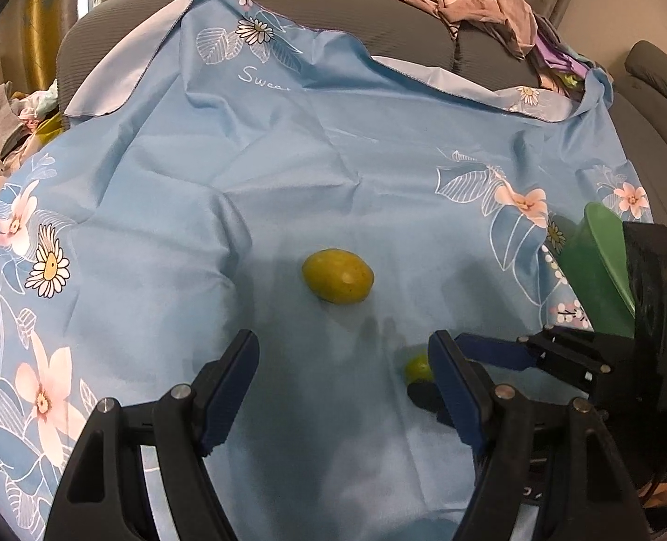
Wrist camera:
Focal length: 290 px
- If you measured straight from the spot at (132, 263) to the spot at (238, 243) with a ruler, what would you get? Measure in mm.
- Close to 78 mm.
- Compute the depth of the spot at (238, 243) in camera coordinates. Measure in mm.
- 194 mm from the camera.
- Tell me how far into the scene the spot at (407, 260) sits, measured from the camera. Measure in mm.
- Its depth is about 224 mm.
